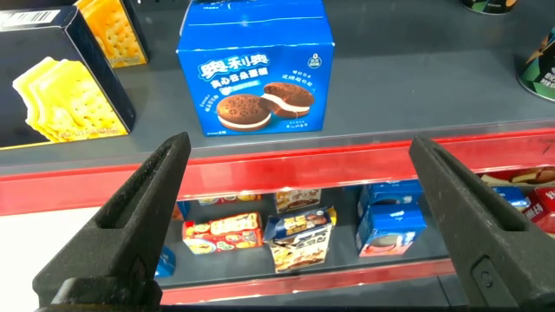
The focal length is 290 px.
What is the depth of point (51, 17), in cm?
20.6
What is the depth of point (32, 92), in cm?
22.7
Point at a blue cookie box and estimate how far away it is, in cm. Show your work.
Location: (256, 74)
Edge pixels: (182, 68), (330, 68)
Apparent span = 330 - 182 = 148 px
Physical span ≈ 11.2 cm
Depth = focal length × physical span / apparent span = 290 × 11.2 / 148 = 21.9 cm
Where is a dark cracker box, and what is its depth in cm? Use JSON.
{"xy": [60, 87], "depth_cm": 22.8}
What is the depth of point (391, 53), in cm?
34.1
